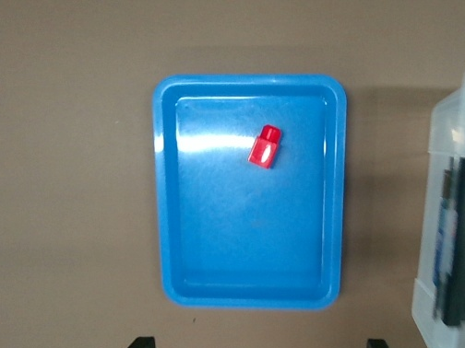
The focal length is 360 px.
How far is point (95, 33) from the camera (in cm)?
50.0
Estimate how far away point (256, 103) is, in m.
0.508
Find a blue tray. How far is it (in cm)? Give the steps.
Pixel: (250, 234)
Edges: (249, 75), (249, 307)
Size in the image = 307 − 75 = 232 px
Real size ≈ 33.0 cm
Distance = focal length × real size / size in the image = 360 × 33.0 / 232 = 51.2 cm
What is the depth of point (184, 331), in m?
0.578
